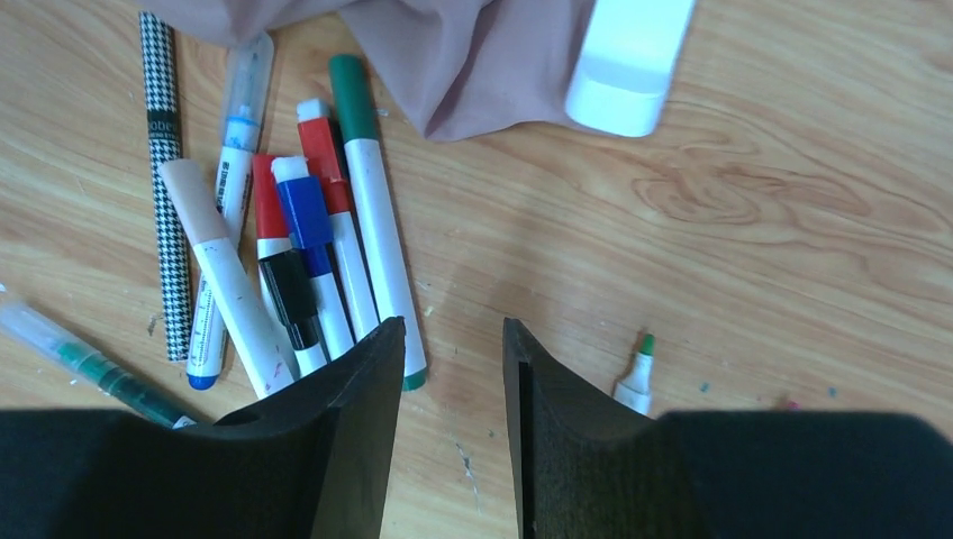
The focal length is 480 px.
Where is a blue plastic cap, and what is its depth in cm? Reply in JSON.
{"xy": [200, 382], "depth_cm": 18.3}
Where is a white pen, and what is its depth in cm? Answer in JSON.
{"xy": [243, 311], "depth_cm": 16.9}
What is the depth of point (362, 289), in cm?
17.5
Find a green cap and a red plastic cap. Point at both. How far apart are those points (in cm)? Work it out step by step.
Green cap: pixel (348, 78), depth ~ 17.3 cm
Red plastic cap: pixel (269, 219), depth ~ 17.6 cm
Difference across the image ~ 5.9 cm
Depth difference = 17.6 - 17.3 = 0.3 cm
Straight-line distance = sqrt(difference across the image**2 + depth difference**2) = sqrt(5.9**2 + 0.3**2) = 5.9 cm
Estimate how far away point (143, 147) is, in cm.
18.6
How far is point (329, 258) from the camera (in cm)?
17.4
